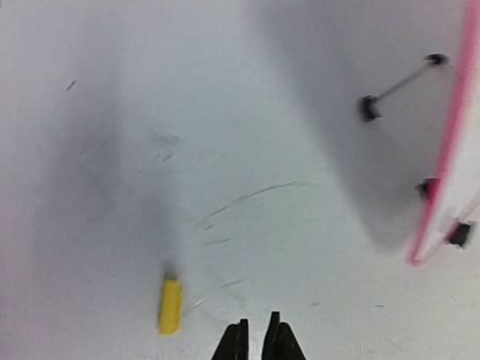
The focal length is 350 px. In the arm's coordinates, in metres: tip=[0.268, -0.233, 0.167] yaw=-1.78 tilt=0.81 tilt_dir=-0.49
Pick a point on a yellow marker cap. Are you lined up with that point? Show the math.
Yellow marker cap: pixel (171, 303)
Spot straight below the gripper: (201, 296)
Error right in the picture: about -0.022 m
Error up in the picture: about -0.006 m
Picture right, in the arm's axes = (cos(yaw), sin(yaw)) = (cos(-1.78), sin(-1.78)) = (-0.208, -0.978)
Picture up, in the arm's axes = (-sin(yaw), cos(yaw)) = (0.978, -0.208)
Move = error right * picture right + error up * picture up = -0.022 * (-0.208, -0.978) + (-0.006) * (0.978, -0.208) = (-0.001, 0.023) m
Goal = tip + move = (0.268, -0.233) + (-0.001, 0.023) = (0.267, -0.210) m
Length of the move = sqrt((-0.001)^2 + 0.023^2) = 0.023 m
Lined up (within 0.02 m)? 0.023 >= 0.02, so no
